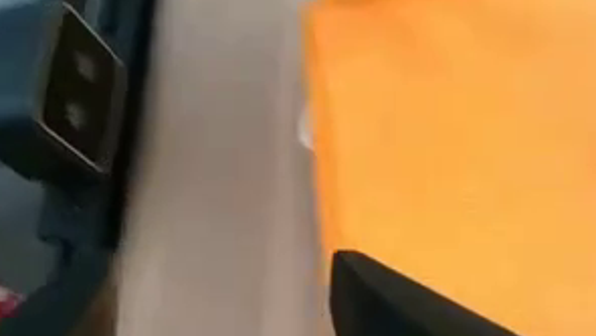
Prompt: What distance is there between the spot at pixel column 257, row 266 and the spot at pixel column 310, row 146 in millimetres?
Response: 42 millimeters

Prompt: Measure how far the spot at pixel column 154, row 252 and the spot at pixel column 336, row 114 are from each other. (Unit: millimetres)
Response: 73 millimeters

Prompt: i need the depth for the spot at pixel column 336, row 114
(Unit: millimetres)
Response: 207 millimeters

Prompt: Say how far the spot at pixel column 53, row 225 is from the spot at pixel column 194, row 88. (Unit: millimetres)
Response: 70 millimeters

Prompt: So how far away from us is the spot at pixel column 310, row 146 in this picture in millimetres?
Response: 217 millimeters

Prompt: Can you tell how far the spot at pixel column 154, row 252 is from the camera in millimetres?
Response: 212 millimeters

Prompt: Tell me how far into the scene the spot at pixel column 287, row 148 sits, measured from the camera. (Unit: millimetres)
Response: 219 millimeters

